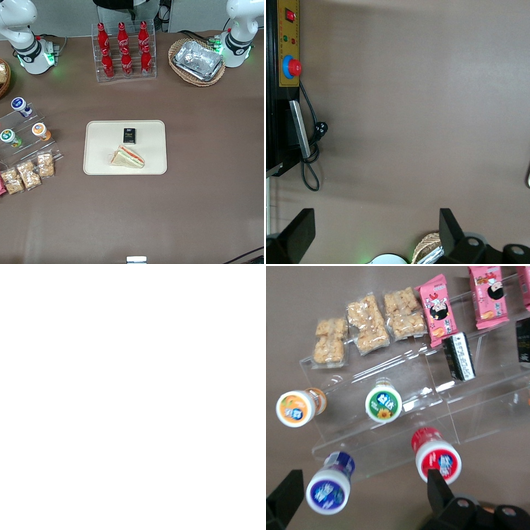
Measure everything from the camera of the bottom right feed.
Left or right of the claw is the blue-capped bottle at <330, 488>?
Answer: left
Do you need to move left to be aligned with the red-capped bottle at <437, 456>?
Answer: No.
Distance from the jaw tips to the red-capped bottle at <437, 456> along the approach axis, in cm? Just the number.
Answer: 10.3
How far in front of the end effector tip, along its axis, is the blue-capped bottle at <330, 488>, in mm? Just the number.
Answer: 103
